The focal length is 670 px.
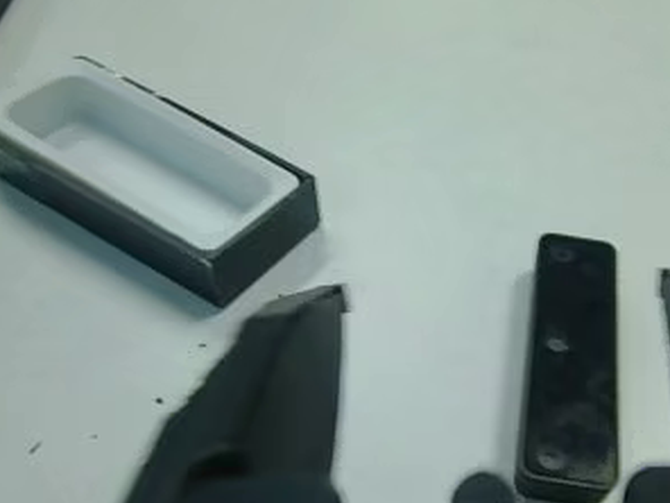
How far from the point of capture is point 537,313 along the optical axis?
19.3 cm

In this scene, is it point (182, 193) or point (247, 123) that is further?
point (247, 123)

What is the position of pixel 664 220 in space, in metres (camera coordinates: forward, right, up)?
(0.239, 0.124, 0.013)

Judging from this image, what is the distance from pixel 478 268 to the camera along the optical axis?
9.00 inches

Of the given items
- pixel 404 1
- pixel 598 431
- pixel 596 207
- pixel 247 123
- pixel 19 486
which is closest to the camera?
pixel 598 431

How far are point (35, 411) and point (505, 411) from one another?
0.13 meters

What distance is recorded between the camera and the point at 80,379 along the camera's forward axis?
208 millimetres

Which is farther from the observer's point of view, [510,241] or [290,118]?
[290,118]

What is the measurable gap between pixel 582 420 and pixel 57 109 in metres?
0.21

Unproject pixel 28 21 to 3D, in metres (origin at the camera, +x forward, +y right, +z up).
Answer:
(0.336, -0.126, 0.096)

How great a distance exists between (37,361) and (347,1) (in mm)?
221

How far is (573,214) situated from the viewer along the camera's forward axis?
0.24 m

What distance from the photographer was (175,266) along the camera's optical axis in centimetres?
22.3

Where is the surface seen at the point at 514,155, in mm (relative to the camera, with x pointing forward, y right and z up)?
(268, 72, 40)

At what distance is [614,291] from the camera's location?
19.6 centimetres

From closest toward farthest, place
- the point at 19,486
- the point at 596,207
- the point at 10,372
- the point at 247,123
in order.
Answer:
1. the point at 19,486
2. the point at 10,372
3. the point at 596,207
4. the point at 247,123

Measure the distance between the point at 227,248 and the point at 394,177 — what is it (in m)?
0.08

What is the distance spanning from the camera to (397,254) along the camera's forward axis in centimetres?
23.5

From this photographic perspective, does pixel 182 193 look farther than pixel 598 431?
Yes

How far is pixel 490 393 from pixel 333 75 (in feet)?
0.55

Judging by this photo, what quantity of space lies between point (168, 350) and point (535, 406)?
0.358ft

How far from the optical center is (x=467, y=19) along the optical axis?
0.34 m

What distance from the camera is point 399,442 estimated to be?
187 millimetres
